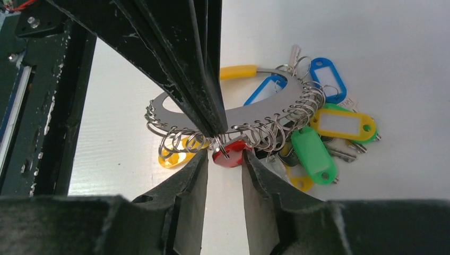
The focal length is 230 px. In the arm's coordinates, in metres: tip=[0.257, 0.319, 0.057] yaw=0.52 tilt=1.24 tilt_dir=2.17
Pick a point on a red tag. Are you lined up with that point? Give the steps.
Red tag: pixel (235, 148)
Going straight down, the gripper lands at: (224, 153)
Gap right in the picture ≈ 0.009 m
Gap up in the picture ≈ -0.001 m
Picture right, in the arm's axes = (cos(yaw), sin(yaw)) = (cos(0.52), sin(0.52)) = (0.868, 0.497)
Picture up, in the arm's axes = (-sin(yaw), cos(yaw)) = (-0.497, 0.868)
Move = gap right · picture right + gap up · picture up = 0.009 · (0.868, 0.497) + (-0.001) · (-0.497, 0.868) = (0.008, 0.004) m
New position = tip + move = (0.257, 0.319) + (0.008, 0.004) = (0.265, 0.323) m
Length of the move = √(0.008² + 0.004²) = 0.009 m
Lined up (within 0.02 m)? 0.009 < 0.02, so yes
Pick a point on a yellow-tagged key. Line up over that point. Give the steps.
Yellow-tagged key: pixel (347, 125)
Going straight down, the gripper lands at: (224, 153)
Gap right in the picture ≈ 0.090 m
Gap up in the picture ≈ 0.028 m
Picture right, in the arm's axes = (cos(yaw), sin(yaw)) = (cos(0.52), sin(0.52)) = (0.868, 0.497)
Picture up, in the arm's axes = (-sin(yaw), cos(yaw)) = (-0.497, 0.868)
Move = gap right · picture right + gap up · picture up = 0.090 · (0.868, 0.497) + 0.028 · (-0.497, 0.868) = (0.064, 0.069) m
New position = tip + move = (0.257, 0.319) + (0.064, 0.069) = (0.321, 0.388) m
Length of the move = √(0.064² + 0.069²) = 0.094 m
Lined up to begin with (within 0.02 m)? 0.094 ≥ 0.02, so no
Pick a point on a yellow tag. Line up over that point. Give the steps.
Yellow tag: pixel (179, 159)
Going straight down, the gripper lands at: (224, 153)
Gap right in the picture ≈ -0.055 m
Gap up in the picture ≈ 0.009 m (as if seen from straight overhead; perspective puts the point's pixel below the landing spot)
Picture right, in the arm's axes = (cos(yaw), sin(yaw)) = (cos(0.52), sin(0.52)) = (0.868, 0.497)
Picture up, in the arm's axes = (-sin(yaw), cos(yaw)) = (-0.497, 0.868)
Move = gap right · picture right + gap up · picture up = -0.055 · (0.868, 0.497) + 0.009 · (-0.497, 0.868) = (-0.052, -0.020) m
New position = tip + move = (0.257, 0.319) + (-0.052, -0.020) = (0.205, 0.299) m
Length of the move = √((-0.052)² + (-0.020)²) = 0.056 m
Lined up to begin with (within 0.02 m)? 0.056 ≥ 0.02, so no
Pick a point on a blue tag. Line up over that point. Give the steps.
Blue tag: pixel (323, 73)
Going straight down, the gripper lands at: (224, 153)
Gap right in the picture ≈ 0.080 m
Gap up in the picture ≈ 0.082 m
Picture right, in the arm's axes = (cos(yaw), sin(yaw)) = (cos(0.52), sin(0.52)) = (0.868, 0.497)
Picture up, in the arm's axes = (-sin(yaw), cos(yaw)) = (-0.497, 0.868)
Move = gap right · picture right + gap up · picture up = 0.080 · (0.868, 0.497) + 0.082 · (-0.497, 0.868) = (0.029, 0.111) m
New position = tip + move = (0.257, 0.319) + (0.029, 0.111) = (0.286, 0.430) m
Length of the move = √(0.029² + 0.111²) = 0.115 m
Lined up to begin with (within 0.02 m)? 0.115 ≥ 0.02, so no
